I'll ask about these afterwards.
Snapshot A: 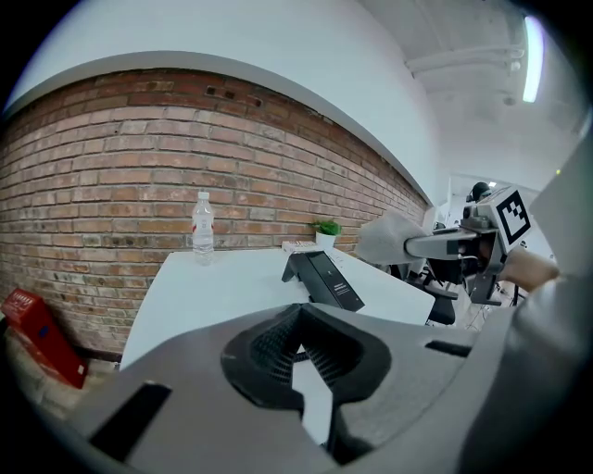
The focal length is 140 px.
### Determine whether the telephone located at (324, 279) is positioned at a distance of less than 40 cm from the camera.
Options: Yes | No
Yes

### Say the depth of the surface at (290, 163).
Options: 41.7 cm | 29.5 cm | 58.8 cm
58.8 cm

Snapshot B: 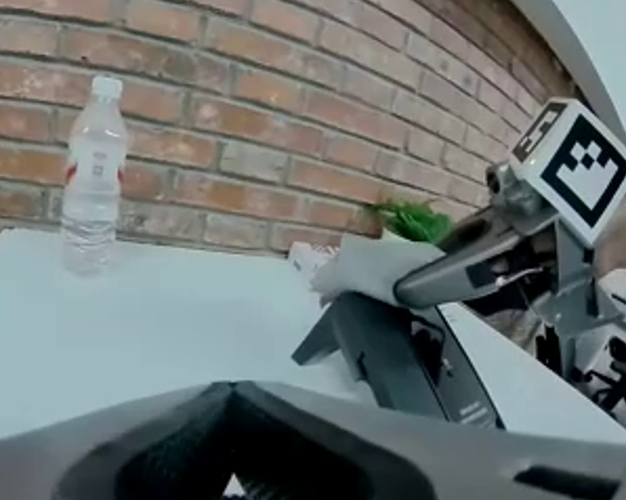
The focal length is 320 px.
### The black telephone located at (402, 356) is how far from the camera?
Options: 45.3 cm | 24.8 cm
24.8 cm

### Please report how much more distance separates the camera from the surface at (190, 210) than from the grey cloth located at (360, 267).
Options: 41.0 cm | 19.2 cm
19.2 cm

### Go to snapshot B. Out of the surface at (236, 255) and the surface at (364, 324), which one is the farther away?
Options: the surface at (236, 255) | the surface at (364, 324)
the surface at (236, 255)

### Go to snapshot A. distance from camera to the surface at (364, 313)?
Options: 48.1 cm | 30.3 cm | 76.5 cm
30.3 cm

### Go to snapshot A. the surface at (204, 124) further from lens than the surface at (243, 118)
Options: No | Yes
No

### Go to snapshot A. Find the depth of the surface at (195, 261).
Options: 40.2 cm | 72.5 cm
40.2 cm

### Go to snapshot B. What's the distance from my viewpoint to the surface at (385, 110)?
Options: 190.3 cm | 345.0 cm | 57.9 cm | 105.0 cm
57.9 cm

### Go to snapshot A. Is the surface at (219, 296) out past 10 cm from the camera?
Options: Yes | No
Yes

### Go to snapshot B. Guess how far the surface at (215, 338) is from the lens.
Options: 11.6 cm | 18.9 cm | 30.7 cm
30.7 cm

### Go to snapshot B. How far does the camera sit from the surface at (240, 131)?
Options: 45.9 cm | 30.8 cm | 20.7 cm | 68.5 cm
45.9 cm

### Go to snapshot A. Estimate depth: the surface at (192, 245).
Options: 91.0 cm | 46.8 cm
46.8 cm

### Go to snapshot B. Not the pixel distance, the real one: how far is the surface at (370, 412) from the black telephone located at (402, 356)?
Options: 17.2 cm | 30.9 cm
17.2 cm

